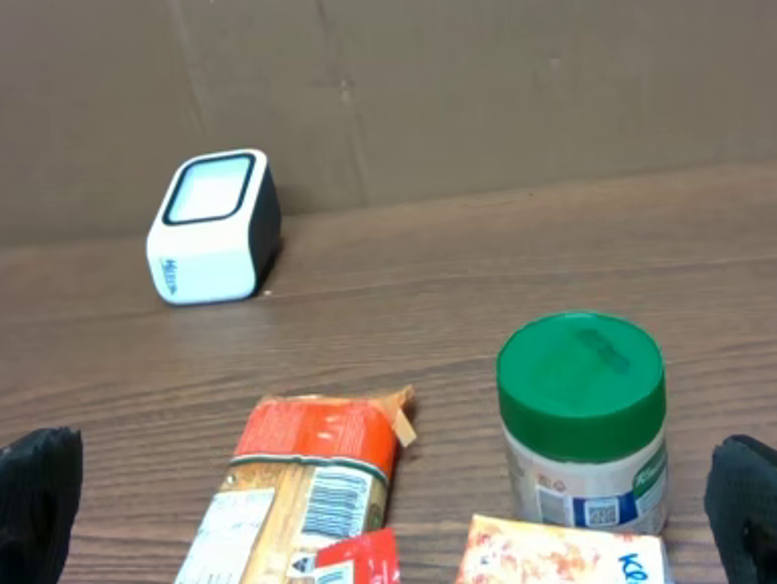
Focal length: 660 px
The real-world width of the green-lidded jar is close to 5.9 cm.
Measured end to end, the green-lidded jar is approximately 8.5 cm.
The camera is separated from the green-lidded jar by 26.1 cm.
